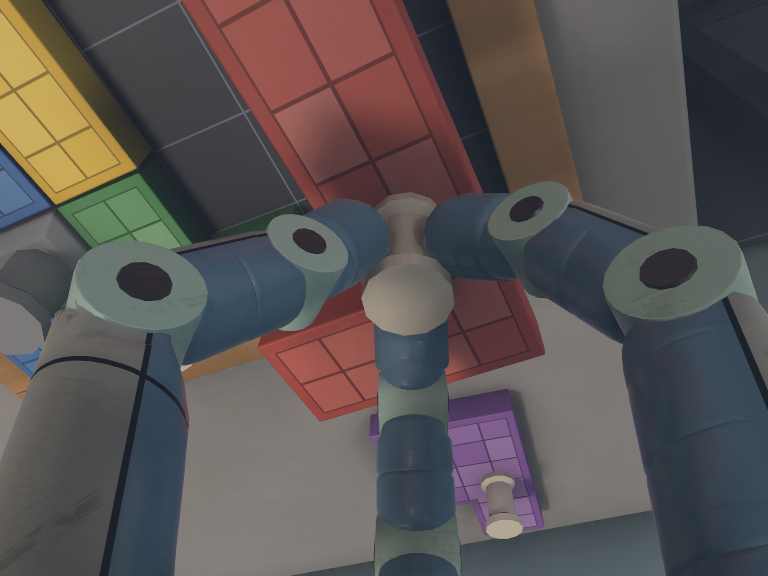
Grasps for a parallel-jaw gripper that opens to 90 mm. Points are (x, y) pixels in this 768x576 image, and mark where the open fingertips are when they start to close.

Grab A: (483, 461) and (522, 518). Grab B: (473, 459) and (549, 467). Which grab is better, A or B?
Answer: A

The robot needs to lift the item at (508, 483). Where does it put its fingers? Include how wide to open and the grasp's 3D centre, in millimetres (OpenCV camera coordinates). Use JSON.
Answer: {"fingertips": [[465, 486], [536, 495]], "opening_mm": 41, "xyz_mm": [67, 117, 331]}

